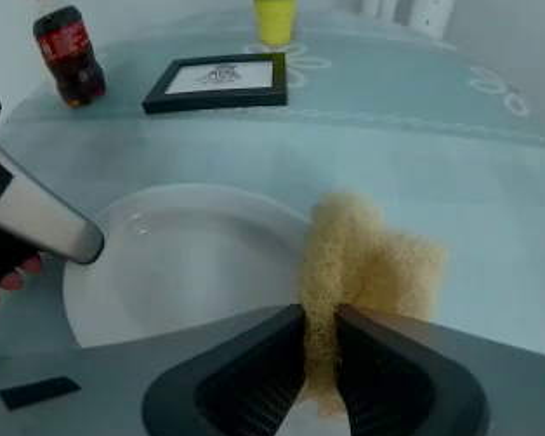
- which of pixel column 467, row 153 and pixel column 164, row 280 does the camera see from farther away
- pixel column 467, row 153
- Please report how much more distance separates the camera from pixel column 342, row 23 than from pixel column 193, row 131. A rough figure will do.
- about 18 centimetres
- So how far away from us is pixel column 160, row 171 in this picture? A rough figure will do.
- about 21 centimetres
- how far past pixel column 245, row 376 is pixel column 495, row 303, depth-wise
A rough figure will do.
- about 5 centimetres
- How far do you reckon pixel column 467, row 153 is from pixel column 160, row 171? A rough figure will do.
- about 27 centimetres
